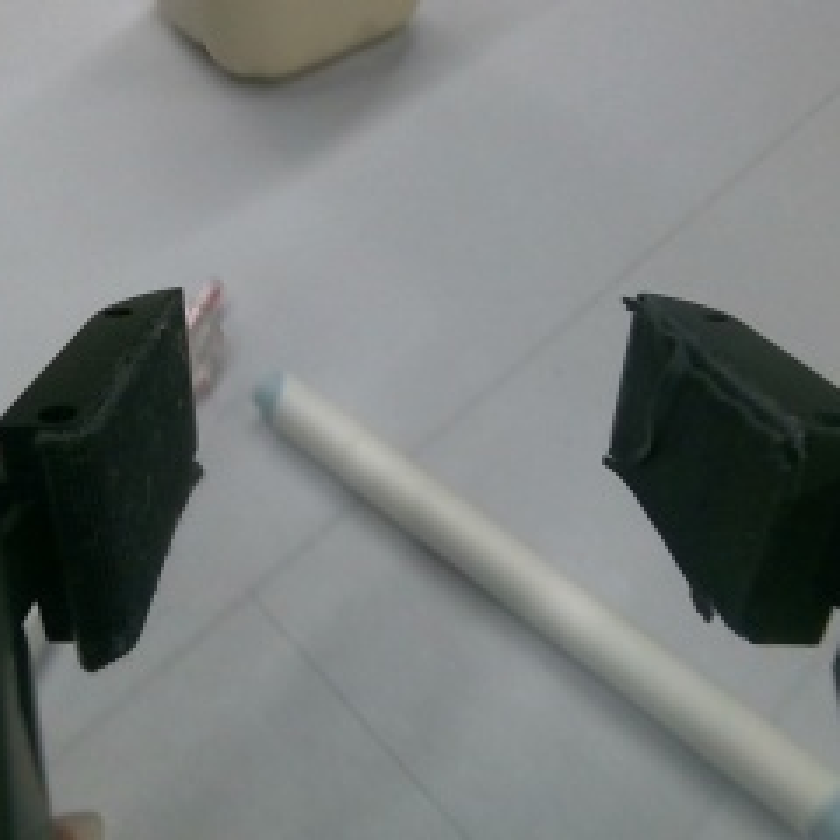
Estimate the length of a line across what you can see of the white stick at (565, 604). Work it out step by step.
Physical span: about 1.3 cm
Endpoints: (542, 635), (580, 585)
Span in the image = sqrt((580 - 542)^2 + (635 - 585)^2) = 63 px
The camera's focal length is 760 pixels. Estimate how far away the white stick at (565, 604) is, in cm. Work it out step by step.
Depth = focal length * physical span / span in the image = 760 * 1.3 / 63 = 15.7 cm
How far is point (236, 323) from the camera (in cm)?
20.3
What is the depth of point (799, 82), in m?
0.256
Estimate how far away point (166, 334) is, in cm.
10.2
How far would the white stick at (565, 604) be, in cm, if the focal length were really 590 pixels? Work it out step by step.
Depth = focal length * physical span / span in the image = 590 * 1.3 / 63 = 12.2 cm
